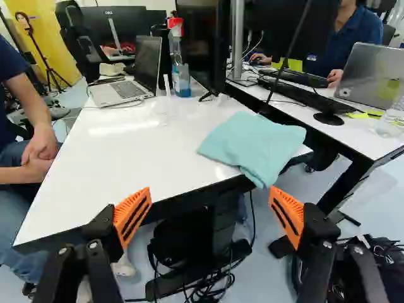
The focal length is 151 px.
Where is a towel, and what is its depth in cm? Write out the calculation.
Location: (252, 145)
Endpoints: (221, 123), (287, 161)
Size in pixels = sqrt((287 - 221)^2 + (161 - 123)^2) = 76 px
Actual size: about 21.2 cm
Distance = focal length * actual size / size in pixels = 151 * 21.2 / 76 = 42.1 cm
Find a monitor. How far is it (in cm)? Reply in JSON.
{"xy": [202, 44], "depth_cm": 56.9}
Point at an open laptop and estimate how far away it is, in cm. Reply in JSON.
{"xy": [130, 87], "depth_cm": 73.0}
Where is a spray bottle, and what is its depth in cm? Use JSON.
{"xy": [181, 79], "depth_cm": 63.1}
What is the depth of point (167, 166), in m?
0.342
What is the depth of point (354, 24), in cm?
73.5
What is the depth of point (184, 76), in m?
0.627
